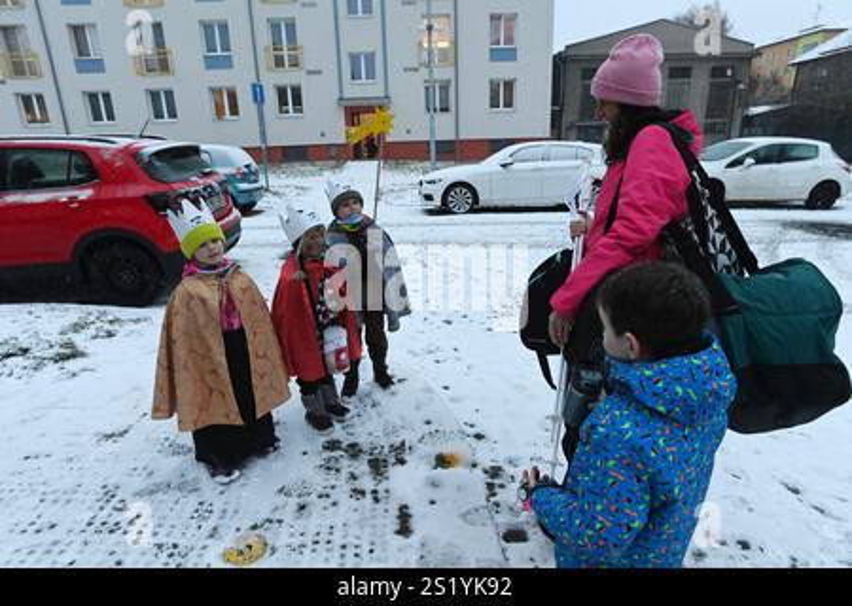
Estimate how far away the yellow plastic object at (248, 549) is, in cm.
236.1
